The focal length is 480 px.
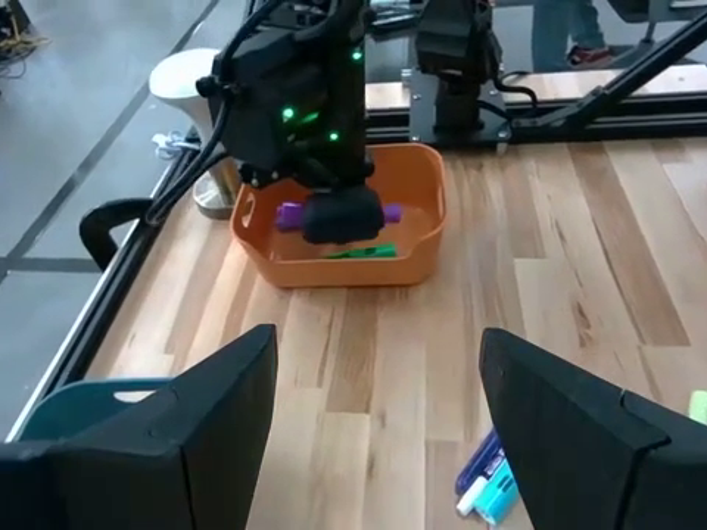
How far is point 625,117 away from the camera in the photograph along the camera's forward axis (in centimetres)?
61.6

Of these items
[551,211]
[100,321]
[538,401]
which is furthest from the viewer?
[551,211]

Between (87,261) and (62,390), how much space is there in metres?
1.802

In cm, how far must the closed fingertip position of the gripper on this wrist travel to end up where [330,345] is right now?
33.8

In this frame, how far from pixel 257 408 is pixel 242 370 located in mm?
11

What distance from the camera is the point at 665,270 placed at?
459mm

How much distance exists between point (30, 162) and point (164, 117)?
741 millimetres

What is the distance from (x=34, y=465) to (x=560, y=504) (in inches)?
2.97

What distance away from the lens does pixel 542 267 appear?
479mm

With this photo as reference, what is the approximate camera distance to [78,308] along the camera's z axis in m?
1.741

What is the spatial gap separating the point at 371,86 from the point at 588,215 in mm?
412

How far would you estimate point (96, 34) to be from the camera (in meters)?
3.737

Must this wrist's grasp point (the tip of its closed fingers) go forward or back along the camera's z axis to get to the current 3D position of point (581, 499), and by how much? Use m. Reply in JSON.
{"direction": "back", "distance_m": 0.038}

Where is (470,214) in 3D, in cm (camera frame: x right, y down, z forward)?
(13.2, -5.8, 54.5)

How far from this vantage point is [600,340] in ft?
1.361

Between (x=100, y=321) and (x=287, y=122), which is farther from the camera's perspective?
(x=100, y=321)

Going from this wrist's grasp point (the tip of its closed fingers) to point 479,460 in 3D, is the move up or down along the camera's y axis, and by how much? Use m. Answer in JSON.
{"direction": "down", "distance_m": 0.123}

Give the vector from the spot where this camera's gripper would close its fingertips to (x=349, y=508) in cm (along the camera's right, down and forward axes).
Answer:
(-1.1, 15.7, 23.3)

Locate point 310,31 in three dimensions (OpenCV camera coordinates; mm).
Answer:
(-28, -151, 308)

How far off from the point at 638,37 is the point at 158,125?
2461 mm

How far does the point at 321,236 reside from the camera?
1.237ft

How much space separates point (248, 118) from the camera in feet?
1.031

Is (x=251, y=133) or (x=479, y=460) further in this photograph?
(x=479, y=460)

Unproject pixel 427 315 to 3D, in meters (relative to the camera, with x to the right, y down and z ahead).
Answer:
(0.070, 0.048, 0.453)

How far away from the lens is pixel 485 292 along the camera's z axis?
1.527 feet

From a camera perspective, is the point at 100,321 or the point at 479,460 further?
the point at 100,321

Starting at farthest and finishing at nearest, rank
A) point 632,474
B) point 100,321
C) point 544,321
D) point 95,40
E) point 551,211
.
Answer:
point 95,40, point 551,211, point 100,321, point 544,321, point 632,474
